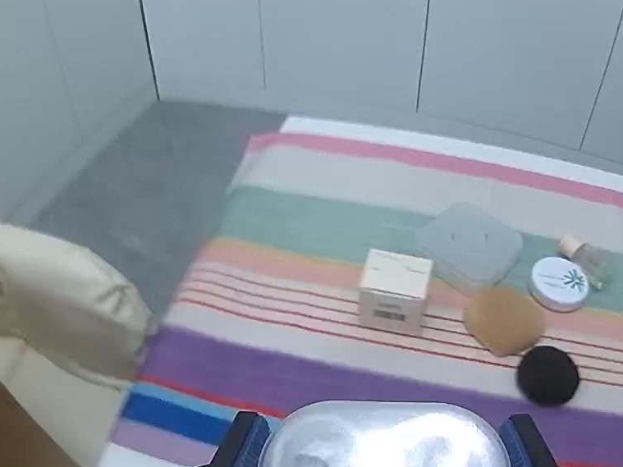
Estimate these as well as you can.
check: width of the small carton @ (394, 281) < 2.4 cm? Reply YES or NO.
NO
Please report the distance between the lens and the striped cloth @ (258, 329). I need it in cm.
Its depth is about 41 cm.
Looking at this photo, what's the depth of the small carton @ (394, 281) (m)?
Maybe 0.38 m.
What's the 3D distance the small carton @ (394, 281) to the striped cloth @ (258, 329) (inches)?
Around 5 in.
